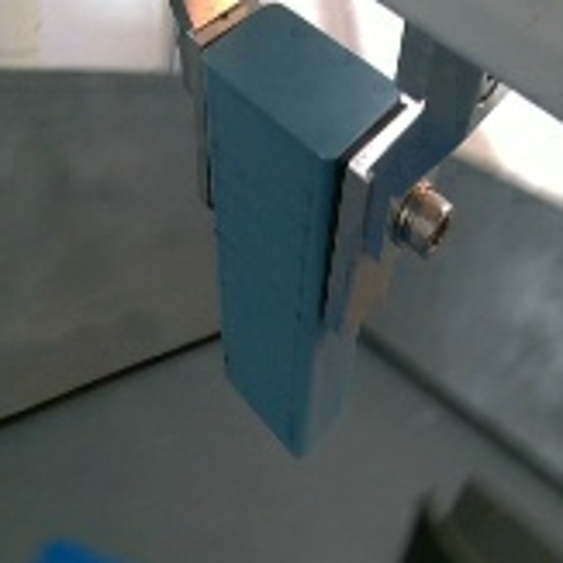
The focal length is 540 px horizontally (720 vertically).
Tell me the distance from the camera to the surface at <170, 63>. 1.059m
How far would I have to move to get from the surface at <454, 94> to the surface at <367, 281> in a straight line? 0.044m
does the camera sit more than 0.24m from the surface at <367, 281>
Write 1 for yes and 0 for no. 0
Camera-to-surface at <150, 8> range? 0.990m
